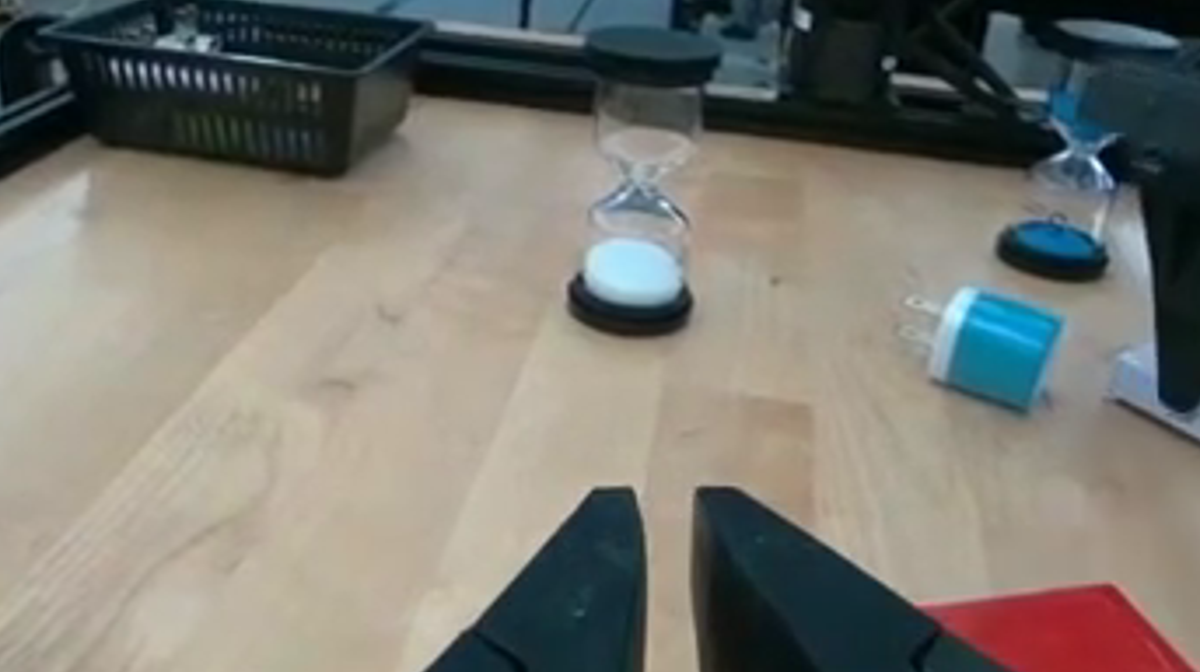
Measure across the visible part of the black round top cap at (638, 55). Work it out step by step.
True span ≈ 4.3 cm
Edges: (585, 51), (717, 63)
Apparent span = √((717 − 585)² + (63 − 51)²) = 133 px
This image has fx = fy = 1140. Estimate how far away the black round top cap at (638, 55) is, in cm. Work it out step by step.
Depth = focal length × true span ÷ apparent span = 1140 × 4.3 ÷ 133 = 36.9 cm
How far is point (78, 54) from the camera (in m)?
0.516
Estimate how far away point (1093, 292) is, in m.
0.460
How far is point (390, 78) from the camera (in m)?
0.535
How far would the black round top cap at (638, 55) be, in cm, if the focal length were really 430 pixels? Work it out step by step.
Depth = focal length × true span ÷ apparent span = 430 × 4.3 ÷ 133 = 13.9 cm
